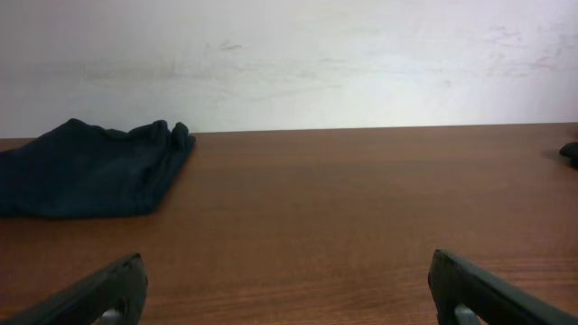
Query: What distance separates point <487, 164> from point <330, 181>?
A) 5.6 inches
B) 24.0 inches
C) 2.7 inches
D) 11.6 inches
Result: D) 11.6 inches
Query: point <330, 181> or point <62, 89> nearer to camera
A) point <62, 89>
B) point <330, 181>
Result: B) point <330, 181>
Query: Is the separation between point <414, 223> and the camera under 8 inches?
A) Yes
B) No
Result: B) No
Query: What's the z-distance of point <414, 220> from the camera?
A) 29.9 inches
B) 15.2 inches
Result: B) 15.2 inches
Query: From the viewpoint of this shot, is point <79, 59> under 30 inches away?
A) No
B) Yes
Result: B) Yes
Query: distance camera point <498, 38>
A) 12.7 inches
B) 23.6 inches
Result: B) 23.6 inches
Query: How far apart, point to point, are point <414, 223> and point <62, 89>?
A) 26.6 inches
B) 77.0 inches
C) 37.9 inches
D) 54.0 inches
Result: A) 26.6 inches
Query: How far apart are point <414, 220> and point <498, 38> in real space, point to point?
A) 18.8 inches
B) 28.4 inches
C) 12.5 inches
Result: A) 18.8 inches
